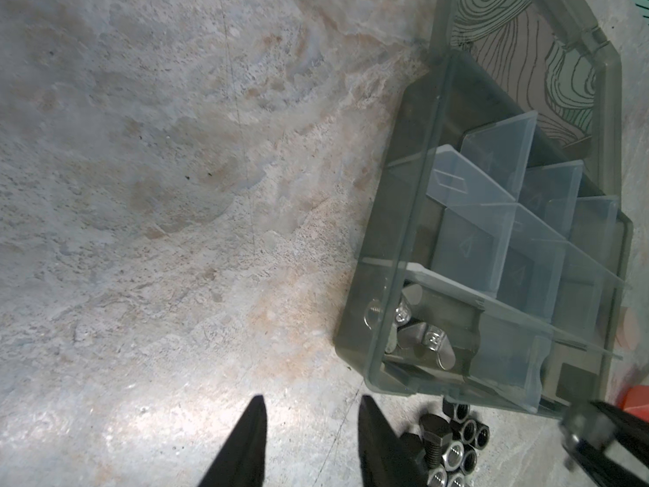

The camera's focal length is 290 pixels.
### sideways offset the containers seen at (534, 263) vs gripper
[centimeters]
right: 18.4 centimeters

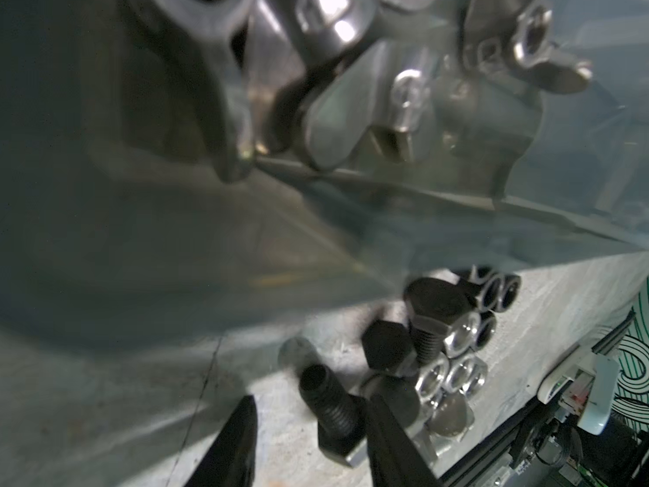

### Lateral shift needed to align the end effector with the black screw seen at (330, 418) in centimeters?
right: 0.7 centimeters

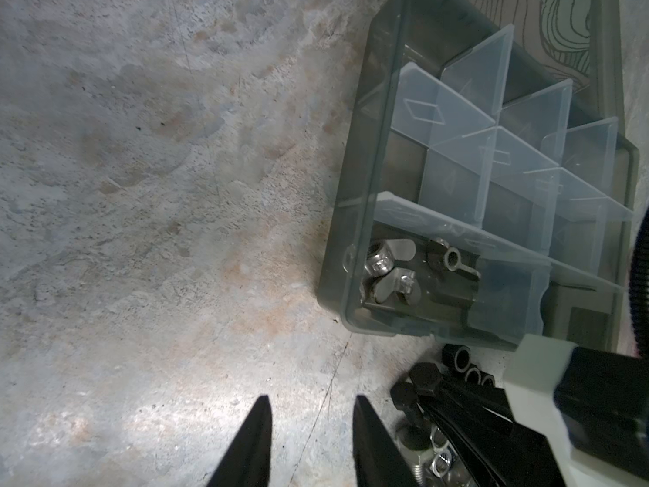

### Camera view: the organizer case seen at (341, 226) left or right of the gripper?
right

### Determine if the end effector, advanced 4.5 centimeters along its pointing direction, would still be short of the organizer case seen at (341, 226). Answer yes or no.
yes

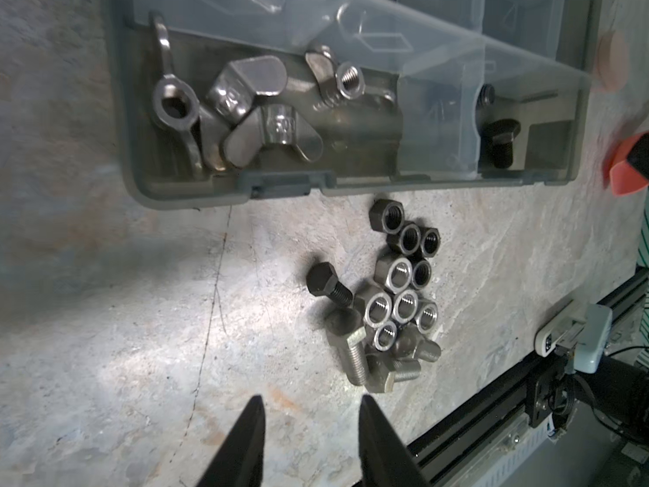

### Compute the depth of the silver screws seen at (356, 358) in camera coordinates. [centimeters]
18.7 centimeters

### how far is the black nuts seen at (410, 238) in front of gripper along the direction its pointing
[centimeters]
12.5 centimeters

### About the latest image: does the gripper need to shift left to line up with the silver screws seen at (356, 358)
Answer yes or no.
no

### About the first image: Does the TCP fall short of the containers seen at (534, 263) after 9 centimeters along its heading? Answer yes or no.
yes

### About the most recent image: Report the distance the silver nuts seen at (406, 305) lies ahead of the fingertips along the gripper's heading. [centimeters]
11.1 centimeters

